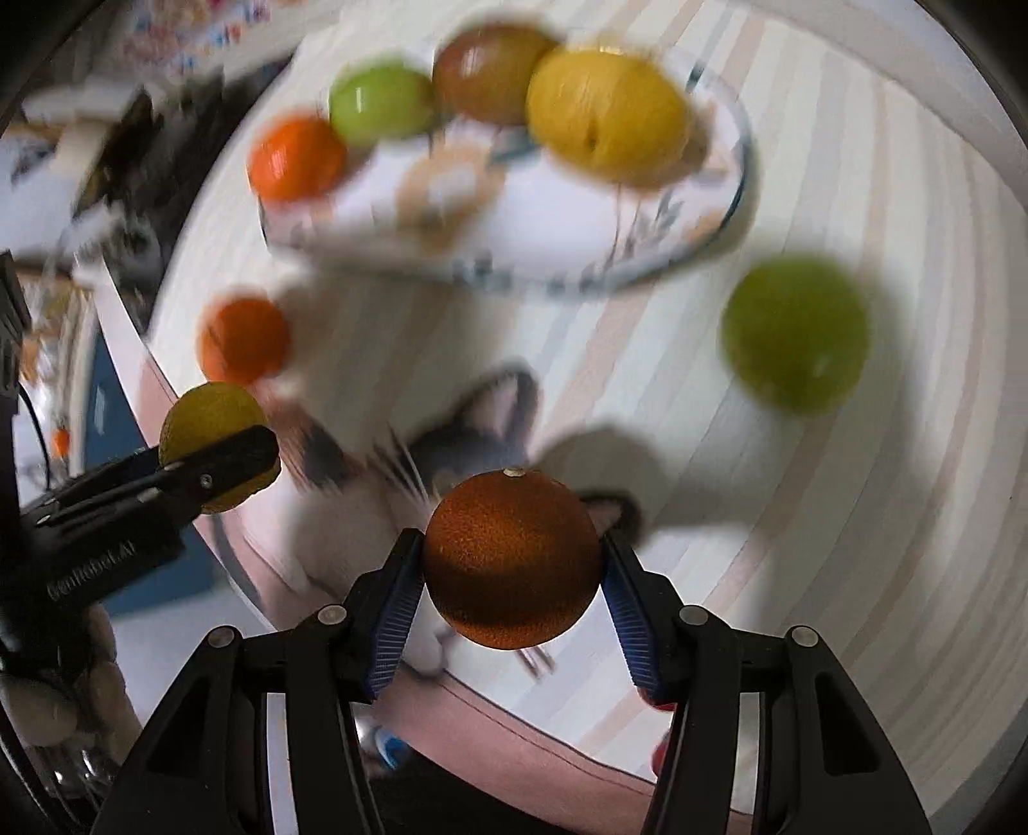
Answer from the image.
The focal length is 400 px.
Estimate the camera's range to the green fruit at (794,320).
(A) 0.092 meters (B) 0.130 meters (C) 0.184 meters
A
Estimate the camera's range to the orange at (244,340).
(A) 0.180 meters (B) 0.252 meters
A
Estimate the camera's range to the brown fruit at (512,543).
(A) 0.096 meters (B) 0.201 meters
A
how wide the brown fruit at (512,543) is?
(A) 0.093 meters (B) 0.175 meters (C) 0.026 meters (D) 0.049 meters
D
